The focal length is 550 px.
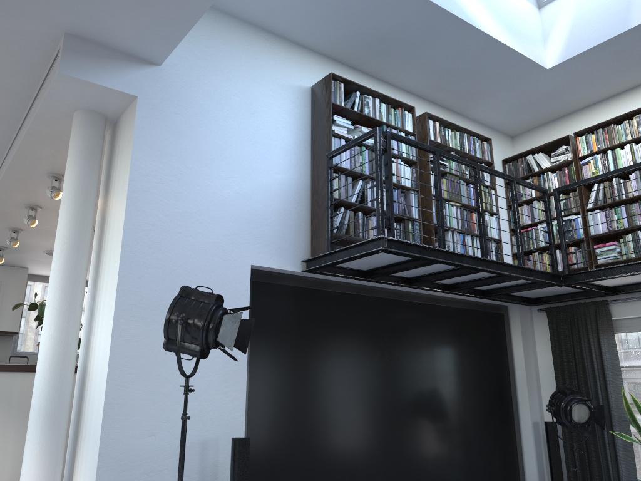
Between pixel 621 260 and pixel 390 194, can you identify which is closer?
pixel 390 194

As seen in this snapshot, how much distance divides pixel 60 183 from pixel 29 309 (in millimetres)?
1237

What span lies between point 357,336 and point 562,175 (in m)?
2.97

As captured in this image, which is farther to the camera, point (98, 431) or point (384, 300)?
point (384, 300)

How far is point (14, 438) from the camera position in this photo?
14.5ft

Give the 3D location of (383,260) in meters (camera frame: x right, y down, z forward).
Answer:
(0.50, 0.33, 4.41)

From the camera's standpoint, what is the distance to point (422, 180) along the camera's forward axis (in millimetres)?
5347

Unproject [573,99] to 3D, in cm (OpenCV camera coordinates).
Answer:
(273, -129, 601)

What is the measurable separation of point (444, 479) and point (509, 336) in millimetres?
1791

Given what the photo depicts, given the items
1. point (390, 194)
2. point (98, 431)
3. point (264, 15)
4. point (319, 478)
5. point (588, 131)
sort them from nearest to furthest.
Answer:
point (98, 431), point (390, 194), point (319, 478), point (264, 15), point (588, 131)

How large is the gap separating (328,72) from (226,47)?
1.08 metres

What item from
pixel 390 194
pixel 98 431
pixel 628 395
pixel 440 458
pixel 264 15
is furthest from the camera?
pixel 628 395

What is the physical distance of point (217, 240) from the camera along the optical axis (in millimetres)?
4079

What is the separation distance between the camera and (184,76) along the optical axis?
13.9 ft

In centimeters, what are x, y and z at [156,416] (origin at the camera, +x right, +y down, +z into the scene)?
(-104, 125, 352)

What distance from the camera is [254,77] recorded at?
4.66m

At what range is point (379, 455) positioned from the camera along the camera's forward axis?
15.2 feet

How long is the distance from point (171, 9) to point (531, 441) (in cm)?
527

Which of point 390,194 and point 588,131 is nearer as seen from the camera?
point 390,194

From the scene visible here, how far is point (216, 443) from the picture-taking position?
3705 millimetres

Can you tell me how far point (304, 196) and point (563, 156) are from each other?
3.11m

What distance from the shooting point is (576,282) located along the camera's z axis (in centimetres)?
491

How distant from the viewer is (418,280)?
5.02m
